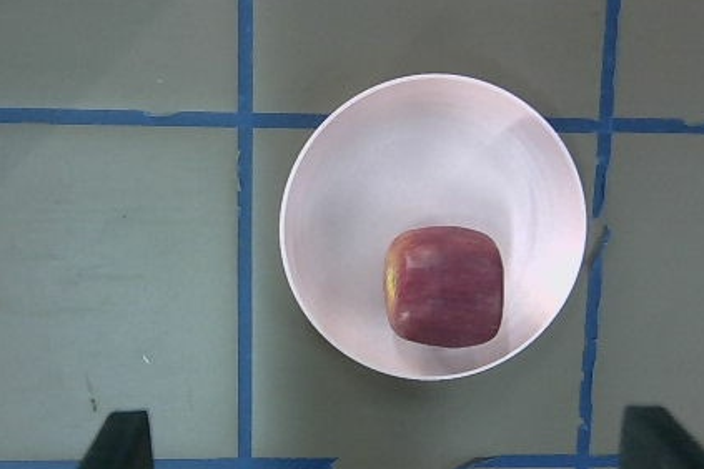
From the image, the width of the bowl is estimated at 0.195 m.
